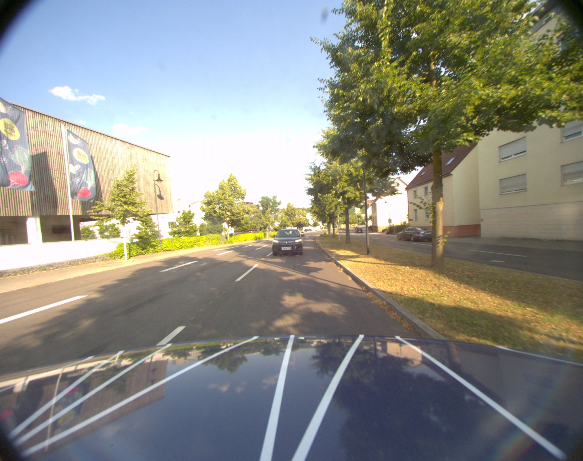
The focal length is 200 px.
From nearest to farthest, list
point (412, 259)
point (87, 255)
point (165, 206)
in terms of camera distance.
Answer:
point (412, 259) < point (87, 255) < point (165, 206)

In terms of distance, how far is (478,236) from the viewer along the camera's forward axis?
2126 centimetres

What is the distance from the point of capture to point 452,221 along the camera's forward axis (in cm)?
2192

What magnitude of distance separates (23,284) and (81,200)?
6.83m

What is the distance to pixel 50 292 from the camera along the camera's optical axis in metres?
6.46

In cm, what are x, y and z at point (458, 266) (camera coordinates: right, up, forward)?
(588, -119, 724)

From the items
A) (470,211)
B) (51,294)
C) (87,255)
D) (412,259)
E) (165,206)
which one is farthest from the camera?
(470,211)

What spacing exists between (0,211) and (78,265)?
4.30 metres

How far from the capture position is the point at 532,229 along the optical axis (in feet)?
47.6

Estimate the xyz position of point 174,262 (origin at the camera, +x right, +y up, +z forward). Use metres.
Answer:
(-6.91, -1.75, 11.95)

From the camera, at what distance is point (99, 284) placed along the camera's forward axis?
7214mm

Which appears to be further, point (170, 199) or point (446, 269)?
point (170, 199)

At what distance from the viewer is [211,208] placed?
23.8 m

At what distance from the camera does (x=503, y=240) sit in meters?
16.6

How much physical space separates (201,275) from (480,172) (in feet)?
78.1

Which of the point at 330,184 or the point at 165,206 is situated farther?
the point at 165,206

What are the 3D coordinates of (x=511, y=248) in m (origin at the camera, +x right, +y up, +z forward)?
(13.82, -0.98, 12.94)

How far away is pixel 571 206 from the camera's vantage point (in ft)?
40.6

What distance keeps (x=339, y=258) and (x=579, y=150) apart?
50.8 ft

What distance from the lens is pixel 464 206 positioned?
69.9 ft

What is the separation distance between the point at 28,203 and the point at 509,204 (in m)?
31.6

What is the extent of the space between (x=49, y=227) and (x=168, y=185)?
358 inches
